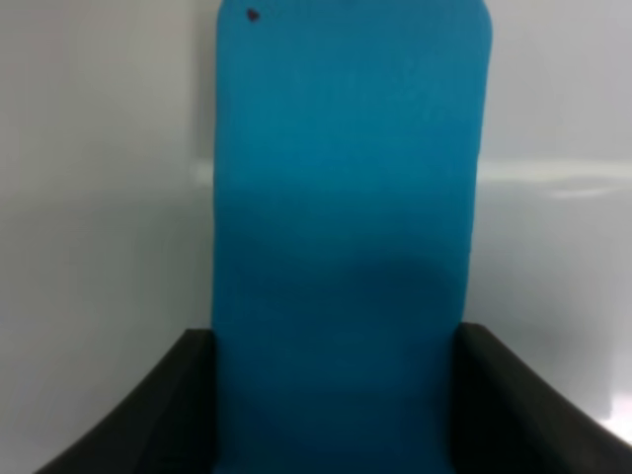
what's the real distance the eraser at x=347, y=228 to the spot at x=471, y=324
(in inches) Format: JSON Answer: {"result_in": 1.3}
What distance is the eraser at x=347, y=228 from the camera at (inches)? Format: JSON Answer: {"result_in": 4.3}
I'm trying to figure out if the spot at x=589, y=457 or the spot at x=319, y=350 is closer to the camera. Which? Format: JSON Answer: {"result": "spot at x=589, y=457"}
